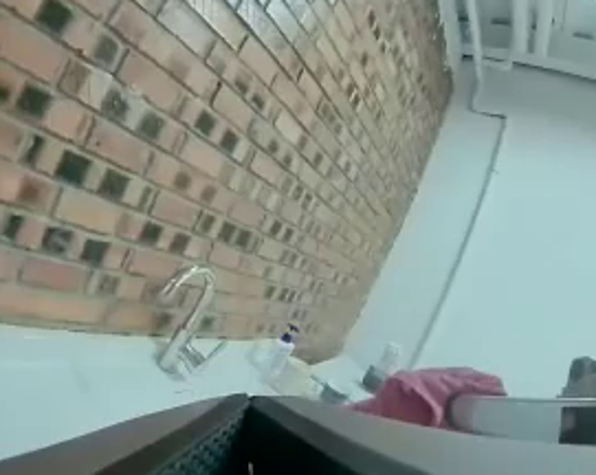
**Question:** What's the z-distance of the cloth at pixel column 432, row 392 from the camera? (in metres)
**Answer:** About 0.219 m from the camera.

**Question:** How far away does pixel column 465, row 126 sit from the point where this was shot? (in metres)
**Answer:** Approximately 1.898 m.

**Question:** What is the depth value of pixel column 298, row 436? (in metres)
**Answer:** Depth: 0.074 m.

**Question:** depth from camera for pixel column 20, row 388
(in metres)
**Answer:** Around 0.376 m.

